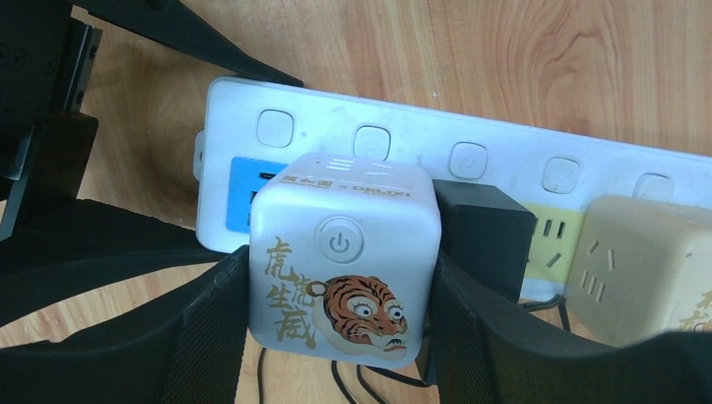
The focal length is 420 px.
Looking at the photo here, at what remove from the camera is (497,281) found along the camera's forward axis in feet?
0.476

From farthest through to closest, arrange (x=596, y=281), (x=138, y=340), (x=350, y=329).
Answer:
(x=596, y=281) → (x=350, y=329) → (x=138, y=340)

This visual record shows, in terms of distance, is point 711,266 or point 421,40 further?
point 421,40

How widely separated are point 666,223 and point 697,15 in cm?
11.8

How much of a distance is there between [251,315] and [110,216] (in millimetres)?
94

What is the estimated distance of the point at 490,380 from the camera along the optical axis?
0.250ft

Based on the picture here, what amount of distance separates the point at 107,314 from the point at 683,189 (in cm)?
29.6

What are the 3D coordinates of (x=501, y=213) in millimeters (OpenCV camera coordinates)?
(49, 4, 141)

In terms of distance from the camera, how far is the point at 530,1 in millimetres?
195

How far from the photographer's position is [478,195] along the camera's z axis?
0.156m

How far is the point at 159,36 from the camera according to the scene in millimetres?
137

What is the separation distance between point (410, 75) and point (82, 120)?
0.144m

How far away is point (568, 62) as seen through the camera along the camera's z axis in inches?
7.92

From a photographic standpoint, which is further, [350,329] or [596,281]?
[596,281]

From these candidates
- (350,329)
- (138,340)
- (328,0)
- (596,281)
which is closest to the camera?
(138,340)

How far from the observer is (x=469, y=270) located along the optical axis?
0.472ft

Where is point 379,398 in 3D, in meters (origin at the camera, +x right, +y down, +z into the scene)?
(0.014, 0.114, 0.246)

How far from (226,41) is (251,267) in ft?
0.285

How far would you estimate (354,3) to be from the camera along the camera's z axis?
196 millimetres

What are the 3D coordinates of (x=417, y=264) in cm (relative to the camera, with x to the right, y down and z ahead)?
(1.8, 1.8, 12.4)

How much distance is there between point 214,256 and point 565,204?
158mm

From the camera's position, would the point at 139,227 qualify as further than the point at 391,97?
No

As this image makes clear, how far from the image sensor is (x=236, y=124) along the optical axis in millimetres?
179
